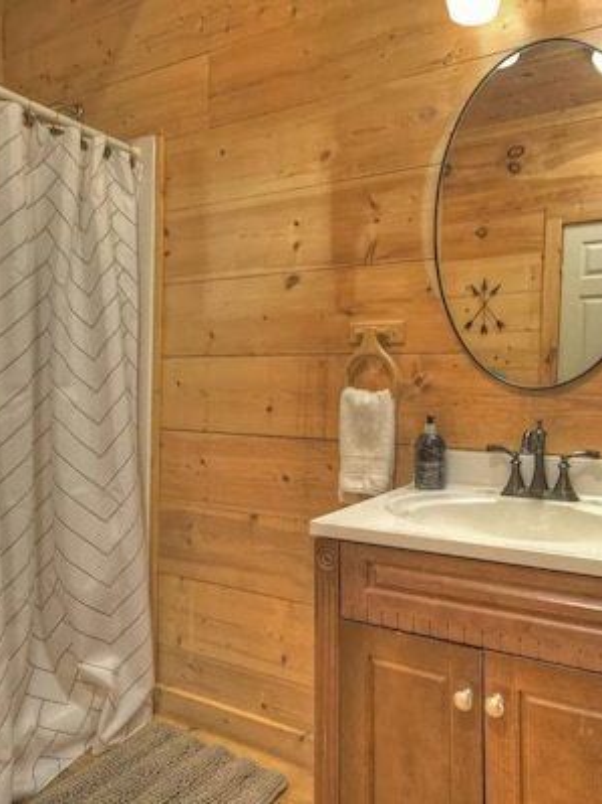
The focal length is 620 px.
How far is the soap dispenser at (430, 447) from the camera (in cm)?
143.6
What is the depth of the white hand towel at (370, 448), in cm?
149.8
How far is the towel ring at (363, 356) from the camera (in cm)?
157.7
